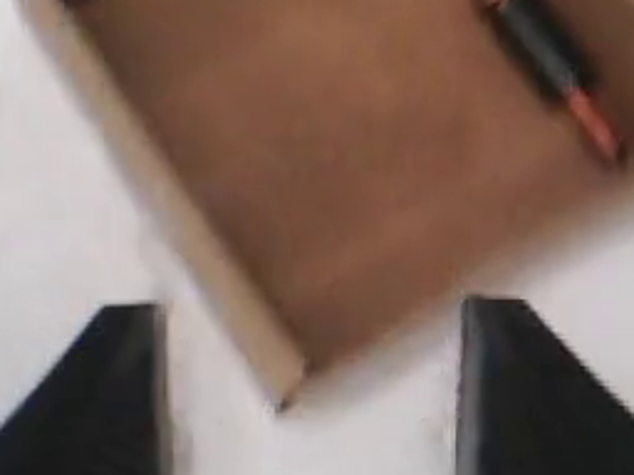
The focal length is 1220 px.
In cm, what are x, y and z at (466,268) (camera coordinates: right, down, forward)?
(4.6, 0.9, 38.4)

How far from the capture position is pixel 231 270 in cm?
34.6

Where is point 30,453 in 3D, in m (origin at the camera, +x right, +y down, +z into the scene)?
(-0.020, 0.015, 0.090)

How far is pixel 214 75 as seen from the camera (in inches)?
16.14

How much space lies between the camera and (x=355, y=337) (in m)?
0.383

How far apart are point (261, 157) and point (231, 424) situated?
0.283ft

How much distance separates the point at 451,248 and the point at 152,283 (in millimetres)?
96

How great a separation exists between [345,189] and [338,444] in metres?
0.080

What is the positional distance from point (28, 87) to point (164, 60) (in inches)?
1.84

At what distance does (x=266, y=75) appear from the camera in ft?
1.351

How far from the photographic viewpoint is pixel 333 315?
1.263 feet

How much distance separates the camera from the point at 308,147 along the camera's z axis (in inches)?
15.92

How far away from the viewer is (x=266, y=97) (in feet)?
1.342

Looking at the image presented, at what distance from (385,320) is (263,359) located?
0.044 metres

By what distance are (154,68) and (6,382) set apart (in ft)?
0.372

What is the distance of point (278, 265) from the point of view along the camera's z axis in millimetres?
389

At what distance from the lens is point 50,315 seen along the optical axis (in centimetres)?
37.0

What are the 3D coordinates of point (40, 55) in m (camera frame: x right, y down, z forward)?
(-0.090, -0.059, 0.395)
